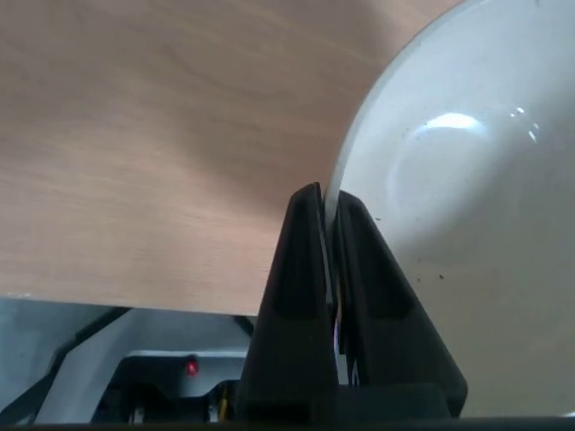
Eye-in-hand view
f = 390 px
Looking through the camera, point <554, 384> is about 13.8 centimeters away.
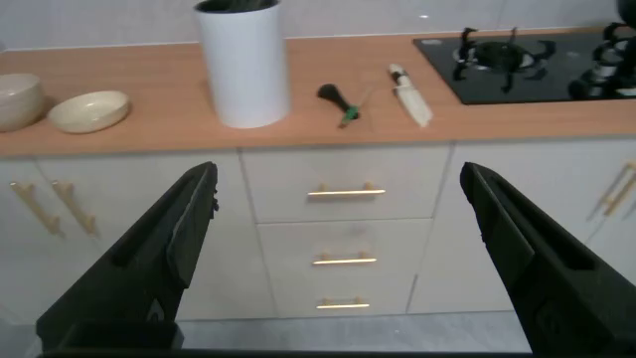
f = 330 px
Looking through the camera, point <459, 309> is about 100.5 centimeters away.
